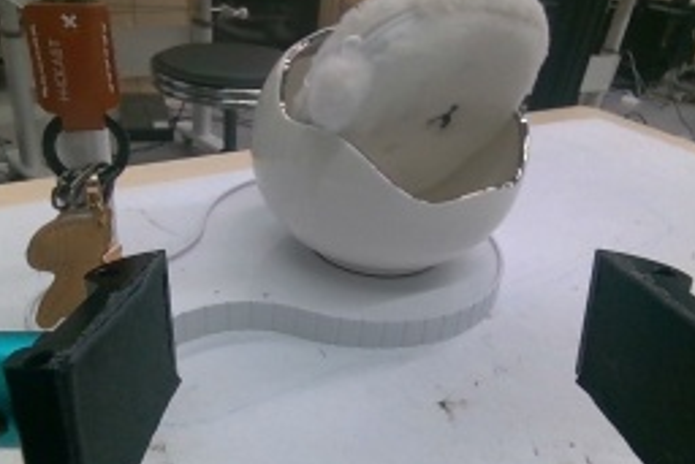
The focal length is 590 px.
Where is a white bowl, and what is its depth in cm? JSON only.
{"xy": [386, 234], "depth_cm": 25.7}
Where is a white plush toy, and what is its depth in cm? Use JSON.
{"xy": [427, 61], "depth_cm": 22.9}
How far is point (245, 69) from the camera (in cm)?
111.2
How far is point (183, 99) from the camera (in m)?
1.075
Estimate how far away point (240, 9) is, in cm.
191.3
